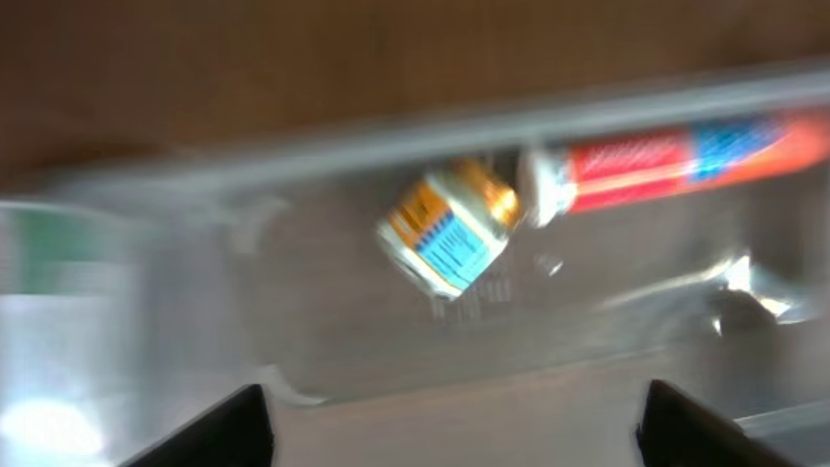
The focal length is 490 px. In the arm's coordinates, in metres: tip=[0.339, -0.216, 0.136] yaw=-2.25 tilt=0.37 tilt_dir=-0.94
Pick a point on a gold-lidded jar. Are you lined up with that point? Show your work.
Gold-lidded jar: pixel (448, 228)
Spot straight below the gripper: (432, 280)
Error right in the image ≈ 0.007 m
Error up in the image ≈ 0.025 m
Image right, in the arm's axes = (cos(yaw), sin(yaw)) = (cos(-2.25), sin(-2.25)) = (-0.628, -0.778)
Image up, in the arm's axes = (-sin(yaw), cos(yaw)) = (0.778, -0.628)
Move = error right * image right + error up * image up = 0.007 * (-0.628, -0.778) + 0.025 * (0.778, -0.628) = (0.015, -0.021) m
New position = tip + move = (0.339, -0.216) + (0.015, -0.021) = (0.354, -0.237) m
Length of the move = sqrt(0.015^2 + (-0.021)^2) = 0.026 m
Lined up (within 0.02 m)? 0.026 >= 0.02, so no
